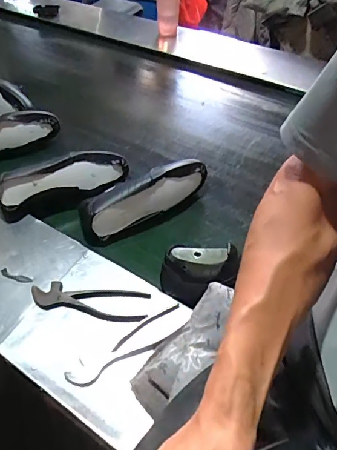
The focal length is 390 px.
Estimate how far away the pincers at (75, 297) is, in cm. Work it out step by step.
Edge pixels: (34, 300), (146, 316)
True size ≈ 18.9 cm
Size in the image = √((146 - 34)² + (316 - 300)²) = 113 px
Distance = focal length · true size / size in the image = 390 · 18.9 / 113 = 65.2 cm
